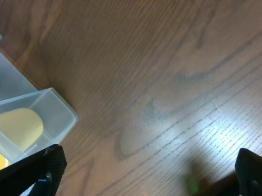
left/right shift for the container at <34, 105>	left 19.0 cm
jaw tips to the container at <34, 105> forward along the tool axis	18.9 cm
